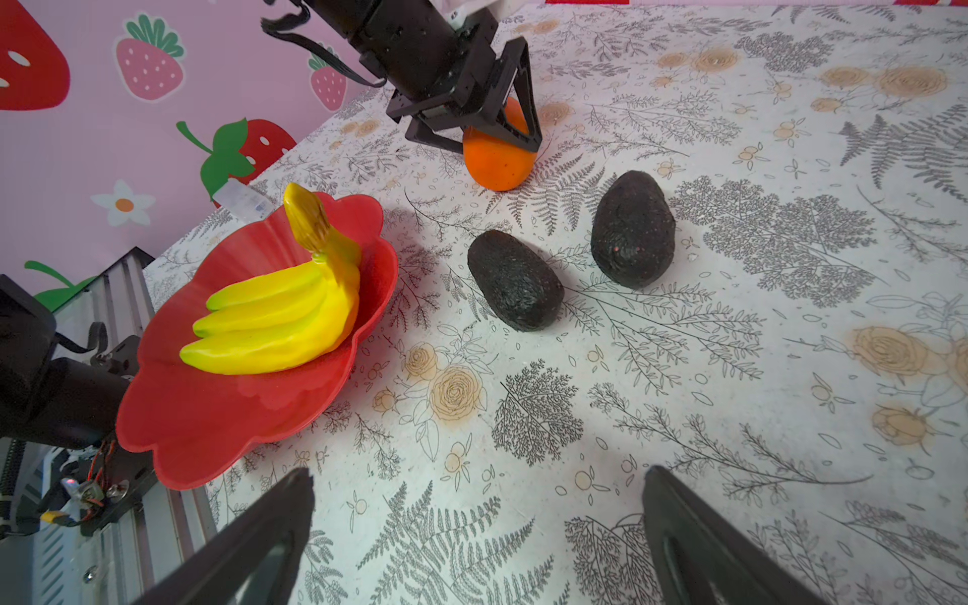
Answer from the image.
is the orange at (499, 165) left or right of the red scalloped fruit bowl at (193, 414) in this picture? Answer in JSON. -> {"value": "right"}
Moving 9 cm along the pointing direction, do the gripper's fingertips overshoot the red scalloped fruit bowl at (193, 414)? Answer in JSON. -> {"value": false}
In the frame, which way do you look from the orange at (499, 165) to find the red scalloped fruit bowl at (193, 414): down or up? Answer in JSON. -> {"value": "down"}
